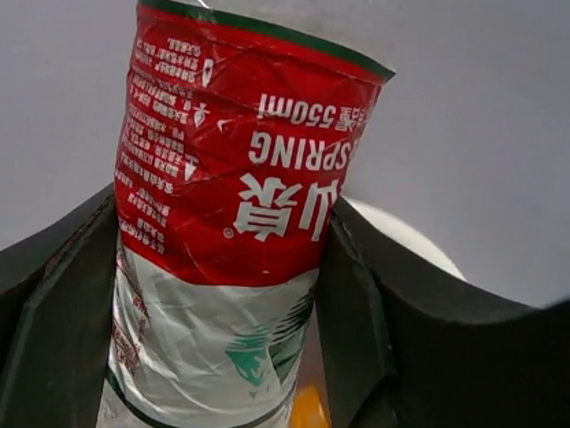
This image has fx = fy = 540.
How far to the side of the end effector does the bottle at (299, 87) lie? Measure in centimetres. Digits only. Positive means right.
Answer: +1.7
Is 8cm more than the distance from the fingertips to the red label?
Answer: Yep
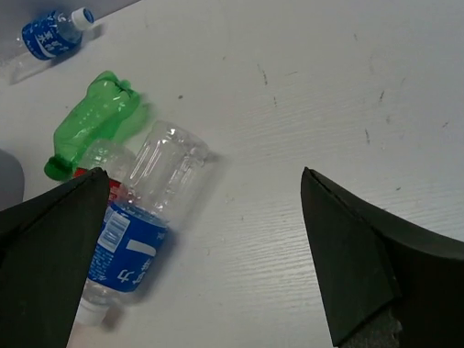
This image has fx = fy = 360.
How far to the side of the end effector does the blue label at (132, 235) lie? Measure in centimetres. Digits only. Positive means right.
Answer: -7.4
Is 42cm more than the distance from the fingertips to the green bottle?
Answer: Yep
